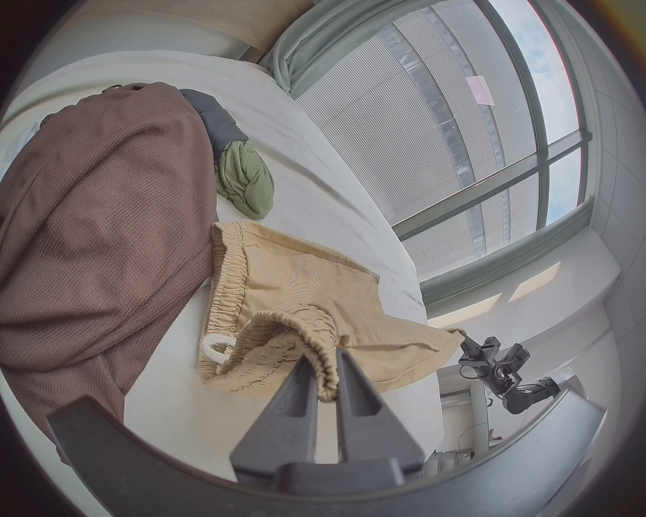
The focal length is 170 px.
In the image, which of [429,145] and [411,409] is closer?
[411,409]

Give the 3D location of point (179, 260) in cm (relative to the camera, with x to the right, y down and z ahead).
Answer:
(-13.0, 0.2, 13.1)

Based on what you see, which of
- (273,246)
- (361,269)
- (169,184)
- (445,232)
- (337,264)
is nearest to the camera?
(169,184)

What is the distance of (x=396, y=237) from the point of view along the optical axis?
1.295m

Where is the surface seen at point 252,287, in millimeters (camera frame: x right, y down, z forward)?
(-74, 30, 173)

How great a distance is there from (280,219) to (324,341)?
0.267m

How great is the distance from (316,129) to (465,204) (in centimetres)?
122.7

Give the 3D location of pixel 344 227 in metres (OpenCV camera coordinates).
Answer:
(0.064, -0.092, 0.515)

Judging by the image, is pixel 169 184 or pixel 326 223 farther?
pixel 326 223

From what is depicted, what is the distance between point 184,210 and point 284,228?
0.176 metres

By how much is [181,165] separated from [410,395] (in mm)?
766

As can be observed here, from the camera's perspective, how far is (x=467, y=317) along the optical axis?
1.544 meters

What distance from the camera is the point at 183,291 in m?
0.129

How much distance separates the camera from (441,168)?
1053mm

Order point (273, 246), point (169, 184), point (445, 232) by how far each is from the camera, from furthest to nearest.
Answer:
point (445, 232) → point (273, 246) → point (169, 184)

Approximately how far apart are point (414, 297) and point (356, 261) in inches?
28.93

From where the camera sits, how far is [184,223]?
141 millimetres

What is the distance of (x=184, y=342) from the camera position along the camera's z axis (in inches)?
5.01

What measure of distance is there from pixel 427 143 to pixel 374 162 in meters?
0.399

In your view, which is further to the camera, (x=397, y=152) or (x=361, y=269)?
(x=397, y=152)

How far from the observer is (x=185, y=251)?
138 mm

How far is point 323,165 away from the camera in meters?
0.601

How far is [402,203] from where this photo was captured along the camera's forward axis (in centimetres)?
132.2
